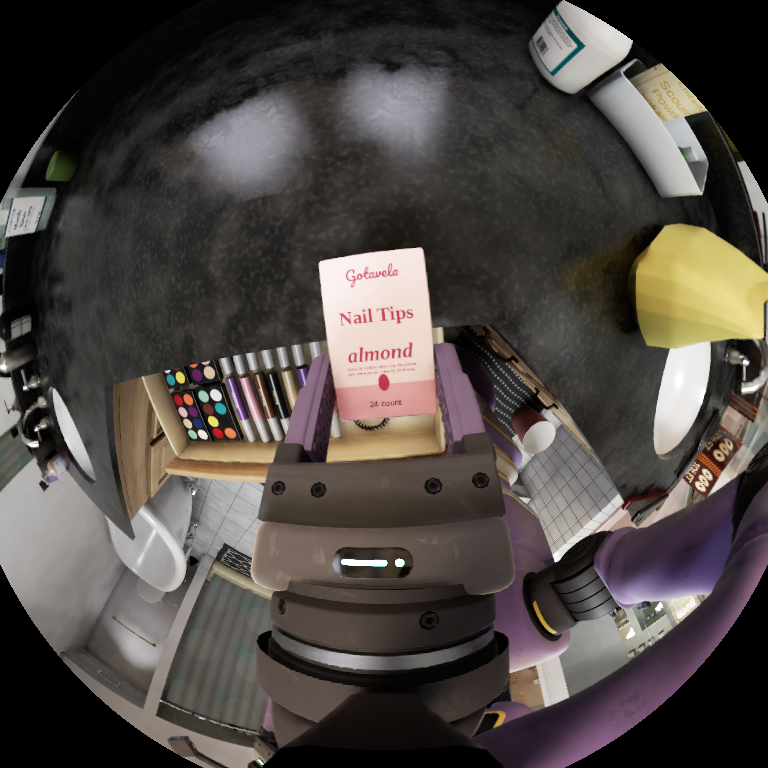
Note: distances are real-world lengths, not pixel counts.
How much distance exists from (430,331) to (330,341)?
0.047 meters

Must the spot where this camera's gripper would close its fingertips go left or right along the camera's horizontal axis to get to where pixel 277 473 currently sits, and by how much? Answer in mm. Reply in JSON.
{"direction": "left", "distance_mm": 32}

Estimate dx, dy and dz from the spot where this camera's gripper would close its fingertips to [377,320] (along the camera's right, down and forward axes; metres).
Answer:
(-0.003, -0.017, -0.016)

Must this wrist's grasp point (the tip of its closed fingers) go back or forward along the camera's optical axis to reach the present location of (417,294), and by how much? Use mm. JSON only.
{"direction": "back", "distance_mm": 20}

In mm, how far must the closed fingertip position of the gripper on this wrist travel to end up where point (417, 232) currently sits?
127

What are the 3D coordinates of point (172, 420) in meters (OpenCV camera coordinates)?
(-0.417, 0.072, 0.380)

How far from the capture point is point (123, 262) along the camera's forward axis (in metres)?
0.175

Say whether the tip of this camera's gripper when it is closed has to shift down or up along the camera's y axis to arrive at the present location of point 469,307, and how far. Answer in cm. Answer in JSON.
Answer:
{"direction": "up", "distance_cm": 5.4}

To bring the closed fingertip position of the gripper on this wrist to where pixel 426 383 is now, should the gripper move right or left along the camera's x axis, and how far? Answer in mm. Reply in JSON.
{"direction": "right", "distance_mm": 20}

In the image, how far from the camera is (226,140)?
0.134 metres

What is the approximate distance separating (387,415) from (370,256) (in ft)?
0.250

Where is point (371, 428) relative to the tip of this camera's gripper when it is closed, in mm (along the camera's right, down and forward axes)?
(-19, 80, 259)

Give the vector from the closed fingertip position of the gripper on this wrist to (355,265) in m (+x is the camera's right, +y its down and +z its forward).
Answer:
(-0.013, -0.043, -0.021)

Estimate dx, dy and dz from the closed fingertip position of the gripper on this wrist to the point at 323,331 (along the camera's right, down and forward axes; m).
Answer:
(-0.053, -0.034, 0.087)

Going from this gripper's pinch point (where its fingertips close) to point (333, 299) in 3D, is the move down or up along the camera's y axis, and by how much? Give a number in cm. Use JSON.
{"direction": "up", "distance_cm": 2.7}

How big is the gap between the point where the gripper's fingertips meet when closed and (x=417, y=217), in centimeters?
13.6

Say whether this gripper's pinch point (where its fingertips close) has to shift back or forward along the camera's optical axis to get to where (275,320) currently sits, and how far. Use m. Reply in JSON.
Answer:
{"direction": "forward", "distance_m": 0.083}

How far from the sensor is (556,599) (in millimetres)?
165

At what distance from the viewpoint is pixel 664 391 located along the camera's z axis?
36.9 centimetres

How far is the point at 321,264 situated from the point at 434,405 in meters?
0.087
